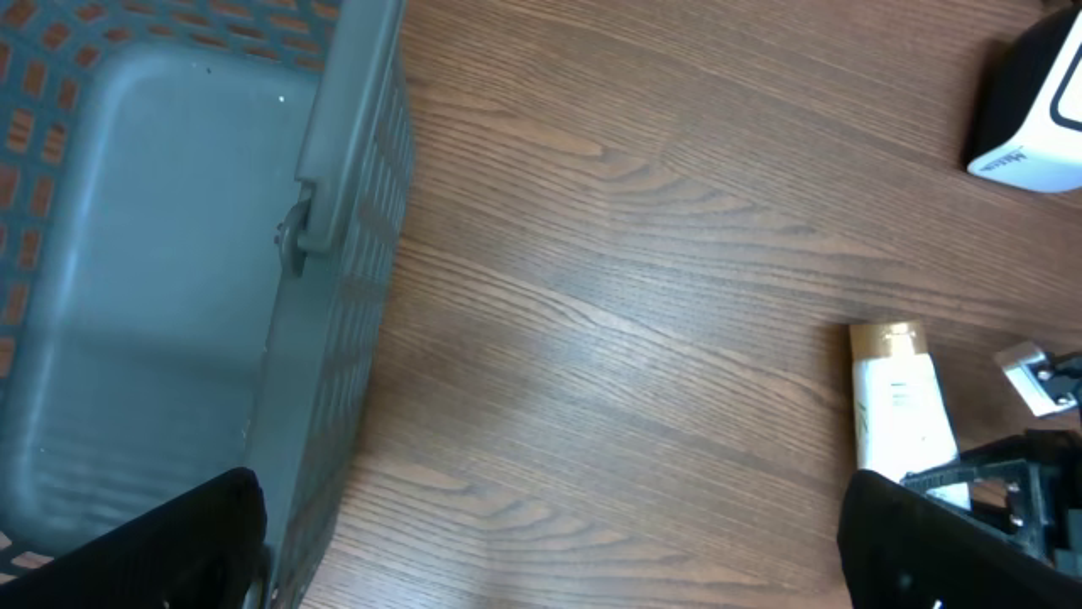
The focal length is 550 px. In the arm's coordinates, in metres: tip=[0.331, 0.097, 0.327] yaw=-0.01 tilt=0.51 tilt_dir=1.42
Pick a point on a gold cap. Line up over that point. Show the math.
Gold cap: at (876, 339)
Going straight down, the gripper lands at: (506, 368)
Offset right in the picture ≈ 0.277 m
Offset up in the picture ≈ 0.027 m
Picture right, in the arm's axes = (cos(yaw), sin(yaw)) = (cos(-0.01), sin(-0.01)) = (1.000, -0.010)
Picture up, in the arm's axes = (-sin(yaw), cos(yaw)) = (0.010, 1.000)
Move = offset right × picture right + offset up × picture up = 0.277 × (1.000, -0.010) + 0.027 × (0.010, 1.000) = (0.277, 0.024) m
Goal = tip + move = (0.331, 0.097) + (0.277, 0.024) = (0.608, 0.121) m
Distance to move = √(0.277² + 0.024²) = 0.278 m
Lined up already (within 0.02 m)? 0.278 ≥ 0.02, so no
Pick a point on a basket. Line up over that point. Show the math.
Basket: at (208, 136)
Going straight down, the gripper lands at: (506, 368)
Offset right in the picture ≈ -0.224 m
Offset up in the picture ≈ 0.171 m
Picture right, in the arm's axes = (cos(yaw), sin(yaw)) = (cos(-0.01), sin(-0.01)) = (1.000, -0.010)
Picture up, in the arm's axes = (-sin(yaw), cos(yaw)) = (0.010, 1.000)
Move = offset right × picture right + offset up × picture up = -0.224 × (1.000, -0.010) + 0.171 × (0.010, 1.000) = (-0.222, 0.173) m
Goal = tip + move = (0.331, 0.097) + (-0.222, 0.173) = (0.109, 0.270) m
Distance to move = √((-0.222)² + 0.173²) = 0.281 m
Lined up already (within 0.02 m)? 0.281 ≥ 0.02, so no
